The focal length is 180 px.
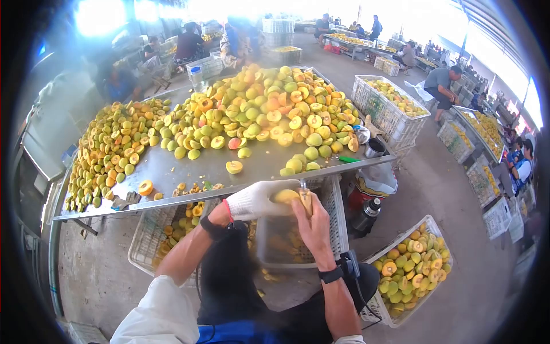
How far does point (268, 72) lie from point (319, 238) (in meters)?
0.789

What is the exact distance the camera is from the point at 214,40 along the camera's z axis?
3034 millimetres

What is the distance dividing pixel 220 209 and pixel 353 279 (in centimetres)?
33.5

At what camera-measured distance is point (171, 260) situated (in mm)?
286

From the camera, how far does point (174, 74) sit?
2666 mm

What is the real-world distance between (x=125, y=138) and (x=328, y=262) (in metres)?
1.142

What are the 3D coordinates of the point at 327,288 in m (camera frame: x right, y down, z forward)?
(0.103, 0.254, 0.316)

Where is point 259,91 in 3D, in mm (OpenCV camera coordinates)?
(-102, -403, 803)

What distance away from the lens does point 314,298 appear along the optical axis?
42.4 centimetres

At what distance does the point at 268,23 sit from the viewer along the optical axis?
8.415 feet

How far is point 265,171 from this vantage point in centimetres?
68.9

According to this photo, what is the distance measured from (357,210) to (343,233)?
25.4 cm

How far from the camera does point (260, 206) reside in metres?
0.340

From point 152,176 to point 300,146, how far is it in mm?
707

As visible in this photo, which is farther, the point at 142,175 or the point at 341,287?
the point at 142,175

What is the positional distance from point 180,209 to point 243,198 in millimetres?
868

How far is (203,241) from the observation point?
322 mm

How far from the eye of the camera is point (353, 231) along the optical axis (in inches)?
35.27

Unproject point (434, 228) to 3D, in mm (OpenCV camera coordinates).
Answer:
(878, 313, 668)
